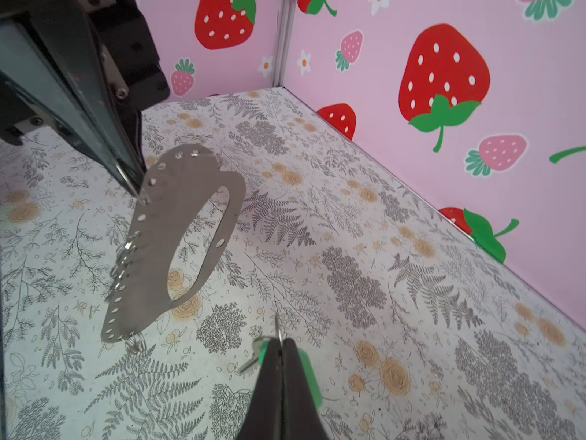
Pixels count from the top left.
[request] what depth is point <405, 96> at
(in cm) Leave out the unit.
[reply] 56.7
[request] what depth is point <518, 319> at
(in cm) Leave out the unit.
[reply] 42.6
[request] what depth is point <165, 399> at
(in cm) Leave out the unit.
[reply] 26.3
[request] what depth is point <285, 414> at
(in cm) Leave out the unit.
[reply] 6.4
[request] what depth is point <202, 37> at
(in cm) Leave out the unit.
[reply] 63.8
